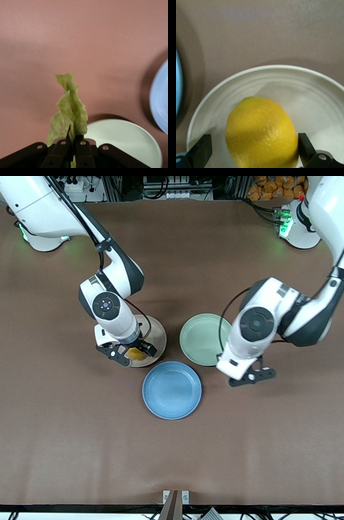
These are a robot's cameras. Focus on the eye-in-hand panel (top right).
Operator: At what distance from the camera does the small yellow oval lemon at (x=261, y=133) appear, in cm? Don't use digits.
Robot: twelve centimetres
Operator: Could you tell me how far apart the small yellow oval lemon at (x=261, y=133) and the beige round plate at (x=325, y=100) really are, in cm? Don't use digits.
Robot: seven centimetres
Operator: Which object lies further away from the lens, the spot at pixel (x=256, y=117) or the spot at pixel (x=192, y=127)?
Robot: the spot at pixel (x=192, y=127)
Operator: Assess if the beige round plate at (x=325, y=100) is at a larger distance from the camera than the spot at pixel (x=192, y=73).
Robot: no
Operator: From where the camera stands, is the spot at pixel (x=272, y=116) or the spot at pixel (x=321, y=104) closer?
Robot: the spot at pixel (x=272, y=116)
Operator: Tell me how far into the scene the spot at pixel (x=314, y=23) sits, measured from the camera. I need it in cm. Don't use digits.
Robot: fifteen centimetres
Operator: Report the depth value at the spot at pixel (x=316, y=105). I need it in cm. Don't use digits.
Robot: fifteen centimetres
